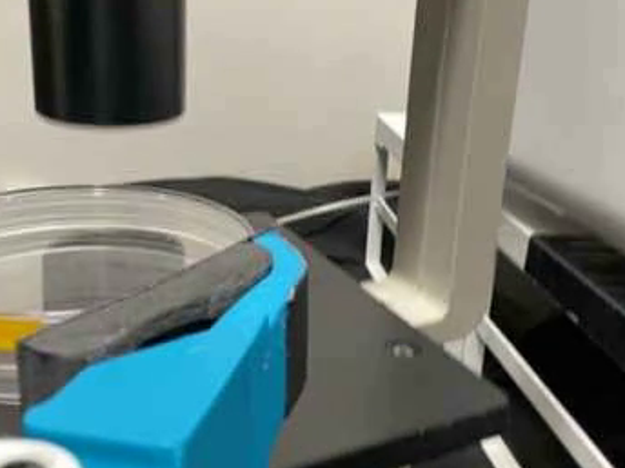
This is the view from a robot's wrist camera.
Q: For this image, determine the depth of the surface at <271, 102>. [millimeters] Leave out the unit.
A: 1014
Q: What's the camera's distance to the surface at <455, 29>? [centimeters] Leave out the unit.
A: 29.5
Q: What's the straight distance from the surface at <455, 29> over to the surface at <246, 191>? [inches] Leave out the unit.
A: 28.2
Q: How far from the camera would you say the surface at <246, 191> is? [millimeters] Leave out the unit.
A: 998
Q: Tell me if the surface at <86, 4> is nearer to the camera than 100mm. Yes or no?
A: No.
